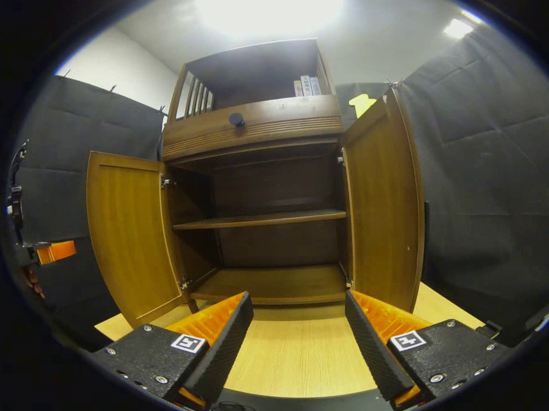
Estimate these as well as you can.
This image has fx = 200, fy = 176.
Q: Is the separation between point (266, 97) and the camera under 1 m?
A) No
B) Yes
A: B
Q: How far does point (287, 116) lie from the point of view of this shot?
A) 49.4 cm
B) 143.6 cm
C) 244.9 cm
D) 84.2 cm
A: A
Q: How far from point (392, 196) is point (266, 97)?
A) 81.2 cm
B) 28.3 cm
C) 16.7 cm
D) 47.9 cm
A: A
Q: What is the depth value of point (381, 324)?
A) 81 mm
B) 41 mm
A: A
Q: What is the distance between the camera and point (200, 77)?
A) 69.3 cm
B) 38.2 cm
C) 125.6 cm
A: A
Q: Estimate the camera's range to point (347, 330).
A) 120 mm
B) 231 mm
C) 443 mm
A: C
